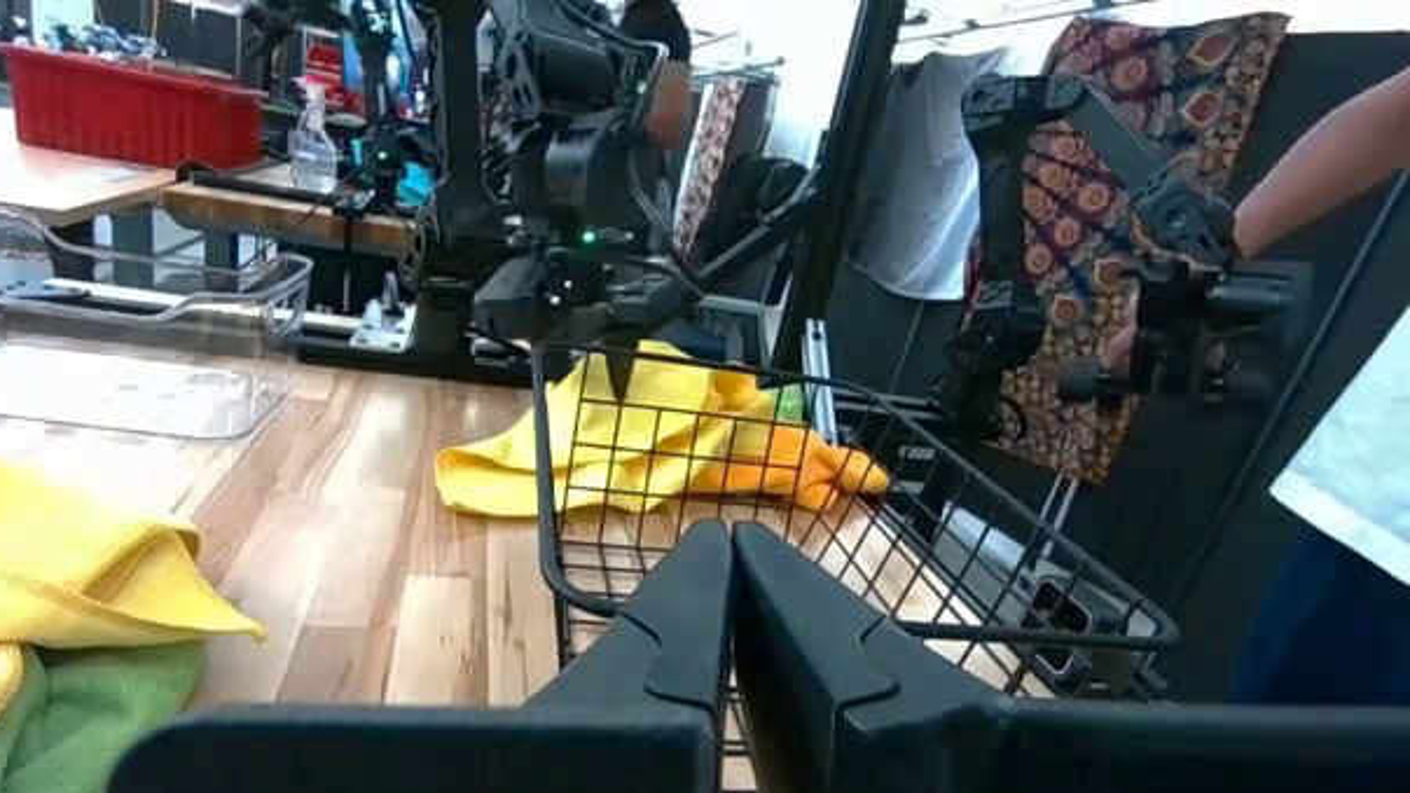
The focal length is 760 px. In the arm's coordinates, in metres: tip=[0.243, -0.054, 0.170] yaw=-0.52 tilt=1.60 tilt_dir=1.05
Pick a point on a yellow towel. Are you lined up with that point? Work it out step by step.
Yellow towel: at (57, 571)
Where the gripper would land if it went straight down: below the picture
Gap right in the picture ≈ -0.226 m
Gap up in the picture ≈ 0.157 m
Picture right, in the arm's axes = (cos(yaw), sin(yaw)) = (cos(-0.52), sin(-0.52)) = (0.868, -0.497)
Picture up, in the arm's axes = (-sin(yaw), cos(yaw)) = (0.497, 0.868)
Move = gap right × picture right + gap up × picture up = -0.226 × (0.868, -0.497) + 0.157 × (0.497, 0.868) = (-0.118, 0.249) m
New position = tip + move = (0.243, -0.054) + (-0.118, 0.249) = (0.125, 0.195) m
Length of the move = √((-0.118)² + 0.249²) = 0.276 m
Lined up (within 0.02 m)? 0.276 ≥ 0.02, so no
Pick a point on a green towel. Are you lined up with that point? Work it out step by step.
Green towel: at (97, 693)
Where the gripper would land if it went straight down: below the picture
Gap right in the picture ≈ -0.197 m
Gap up in the picture ≈ 0.134 m
Picture right, in the arm's axes = (cos(yaw), sin(yaw)) = (cos(-0.52), sin(-0.52)) = (0.868, -0.497)
Picture up, in the arm's axes = (-sin(yaw), cos(yaw)) = (0.497, 0.868)
Move = gap right × picture right + gap up × picture up = -0.197 × (0.868, -0.497) + 0.134 × (0.497, 0.868) = (-0.104, 0.214) m
New position = tip + move = (0.243, -0.054) + (-0.104, 0.214) = (0.139, 0.160) m
Length of the move = √((-0.104)² + 0.214²) = 0.238 m
Lined up (within 0.02 m)? 0.238 ≥ 0.02, so no
